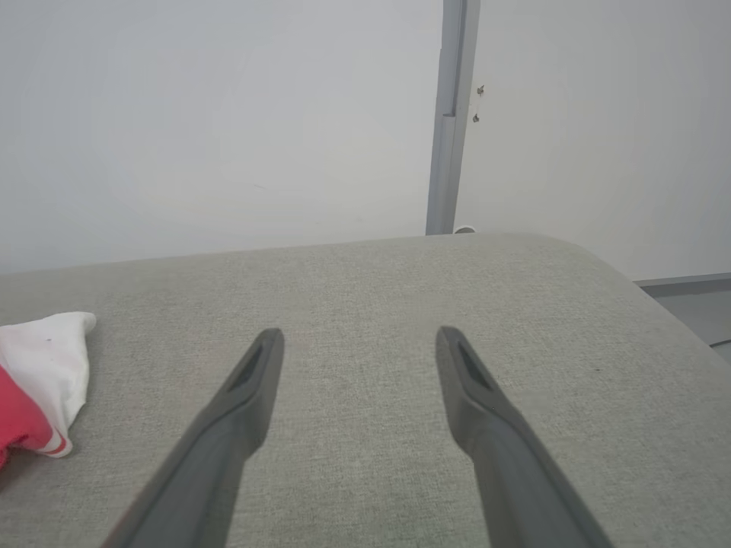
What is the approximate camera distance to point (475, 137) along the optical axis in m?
0.614

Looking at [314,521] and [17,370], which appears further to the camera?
[17,370]

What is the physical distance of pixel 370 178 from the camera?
21.72 inches

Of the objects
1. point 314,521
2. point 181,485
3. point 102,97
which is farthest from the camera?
point 102,97

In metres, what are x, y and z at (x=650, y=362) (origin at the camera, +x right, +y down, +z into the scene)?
(0.200, 0.062, 0.269)

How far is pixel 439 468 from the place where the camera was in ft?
0.652

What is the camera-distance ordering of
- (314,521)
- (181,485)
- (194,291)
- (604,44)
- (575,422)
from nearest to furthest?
(181,485), (314,521), (575,422), (194,291), (604,44)

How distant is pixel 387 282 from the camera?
1.114ft

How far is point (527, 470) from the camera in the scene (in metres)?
0.065

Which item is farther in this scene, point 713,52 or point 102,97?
point 713,52

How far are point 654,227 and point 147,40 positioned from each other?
0.912 meters

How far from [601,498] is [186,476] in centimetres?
20.7

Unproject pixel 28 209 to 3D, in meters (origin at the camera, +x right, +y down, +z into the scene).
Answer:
(-0.457, -0.087, 0.486)

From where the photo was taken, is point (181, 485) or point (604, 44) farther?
point (604, 44)

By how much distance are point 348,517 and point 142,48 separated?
517mm

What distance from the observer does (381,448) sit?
0.207m

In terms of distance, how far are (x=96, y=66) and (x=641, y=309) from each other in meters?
0.621

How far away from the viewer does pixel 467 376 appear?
88mm

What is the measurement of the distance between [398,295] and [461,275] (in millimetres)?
69

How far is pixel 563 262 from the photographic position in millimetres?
383

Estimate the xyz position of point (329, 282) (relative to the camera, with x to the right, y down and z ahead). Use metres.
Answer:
(-0.032, 0.008, 0.338)

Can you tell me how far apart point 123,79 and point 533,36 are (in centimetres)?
55.9

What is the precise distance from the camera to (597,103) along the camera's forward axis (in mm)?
619
